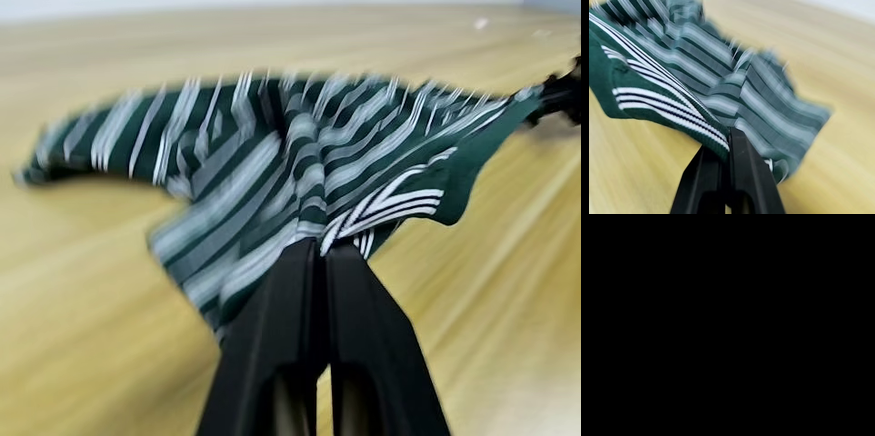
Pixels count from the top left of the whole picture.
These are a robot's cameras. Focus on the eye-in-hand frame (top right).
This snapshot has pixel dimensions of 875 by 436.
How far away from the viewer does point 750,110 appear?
0.164 m

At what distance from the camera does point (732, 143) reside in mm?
66

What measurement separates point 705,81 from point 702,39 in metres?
0.083

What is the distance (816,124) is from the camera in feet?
0.512

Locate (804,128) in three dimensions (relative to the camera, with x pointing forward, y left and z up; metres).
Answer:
(0.154, -0.084, -0.016)

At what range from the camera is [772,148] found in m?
0.141

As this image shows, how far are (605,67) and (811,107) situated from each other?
0.668 feet

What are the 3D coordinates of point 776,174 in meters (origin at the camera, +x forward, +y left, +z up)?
(0.130, -0.044, -0.058)

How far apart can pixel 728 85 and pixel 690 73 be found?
2.56 inches

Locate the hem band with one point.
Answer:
(656,107)

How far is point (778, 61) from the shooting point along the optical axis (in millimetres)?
210

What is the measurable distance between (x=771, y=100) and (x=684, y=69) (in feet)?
0.449

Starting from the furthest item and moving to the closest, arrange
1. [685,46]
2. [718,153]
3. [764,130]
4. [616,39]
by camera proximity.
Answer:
[685,46] > [764,130] > [616,39] > [718,153]

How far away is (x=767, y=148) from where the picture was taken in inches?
5.58

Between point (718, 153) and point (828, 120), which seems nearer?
point (718, 153)

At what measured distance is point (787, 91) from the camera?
0.180 meters

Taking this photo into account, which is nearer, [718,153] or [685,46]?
[718,153]

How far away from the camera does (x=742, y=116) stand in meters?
0.162
